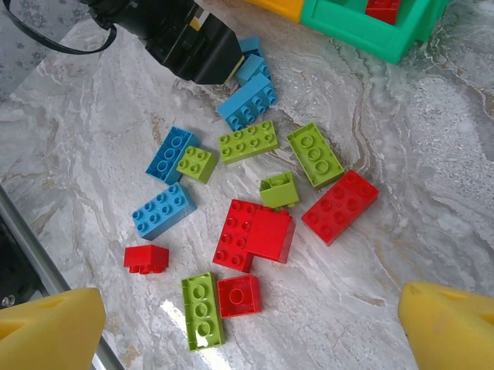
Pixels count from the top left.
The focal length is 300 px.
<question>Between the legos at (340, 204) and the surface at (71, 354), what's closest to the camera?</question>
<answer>surface at (71, 354)</answer>
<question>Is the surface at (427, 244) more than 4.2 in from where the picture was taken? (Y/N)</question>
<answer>Y.</answer>
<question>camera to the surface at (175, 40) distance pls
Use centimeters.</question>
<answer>27.0</answer>
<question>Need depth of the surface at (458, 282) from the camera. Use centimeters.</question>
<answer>23.0</answer>
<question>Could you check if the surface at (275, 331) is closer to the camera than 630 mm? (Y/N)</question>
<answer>Y.</answer>
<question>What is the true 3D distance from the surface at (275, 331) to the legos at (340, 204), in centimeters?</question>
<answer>12.3</answer>
